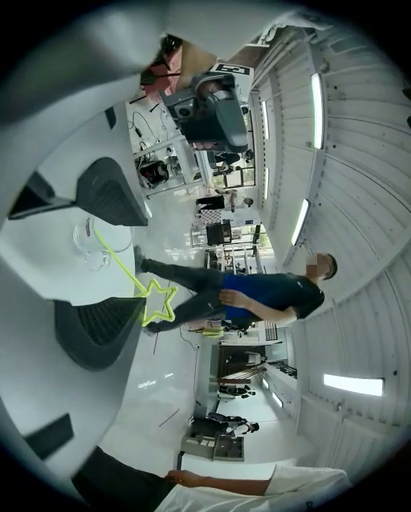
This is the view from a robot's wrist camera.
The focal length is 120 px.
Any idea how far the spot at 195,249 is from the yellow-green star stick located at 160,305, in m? 1.87 m.
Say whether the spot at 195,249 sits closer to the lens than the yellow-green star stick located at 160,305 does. No.
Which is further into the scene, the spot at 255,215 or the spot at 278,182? The spot at 255,215.
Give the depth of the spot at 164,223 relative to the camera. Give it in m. 1.85 m.
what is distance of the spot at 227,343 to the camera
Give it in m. 4.76 m.
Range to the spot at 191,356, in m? 2.28 m.
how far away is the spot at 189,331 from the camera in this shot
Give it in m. 2.33 m.
